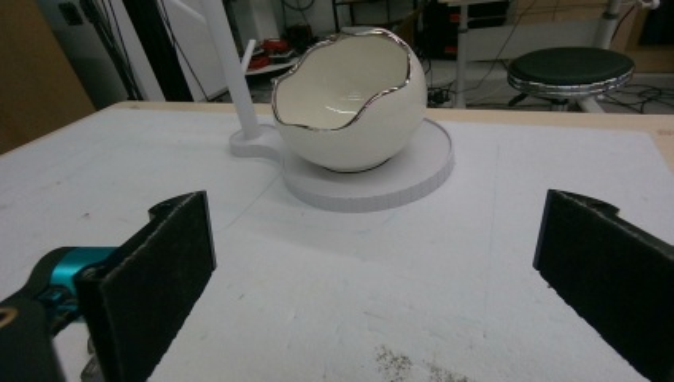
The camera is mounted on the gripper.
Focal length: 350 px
**Question:** can you tell me if the bowl at 350,94 is down or up from the white round stand at 385,187 in the picture?
**Answer:** up

**Question:** Is the bowl at 350,94 too wide relative to a 2.5 inches gripper opening? Answer yes or no.
**Answer:** yes

